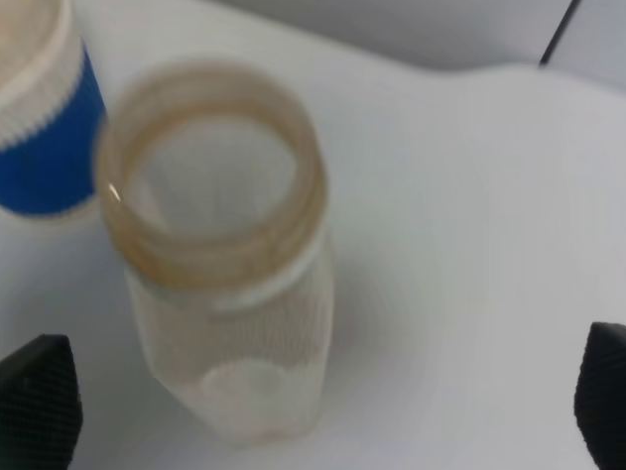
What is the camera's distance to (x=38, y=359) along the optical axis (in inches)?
4.07

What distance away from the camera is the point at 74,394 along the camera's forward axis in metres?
0.118

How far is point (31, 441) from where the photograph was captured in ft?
0.329

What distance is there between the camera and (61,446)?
4.37 inches

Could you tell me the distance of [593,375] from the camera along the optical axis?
117mm

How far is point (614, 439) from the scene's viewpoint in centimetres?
11.0

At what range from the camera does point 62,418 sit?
0.111 meters

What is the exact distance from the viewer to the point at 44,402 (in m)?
0.104
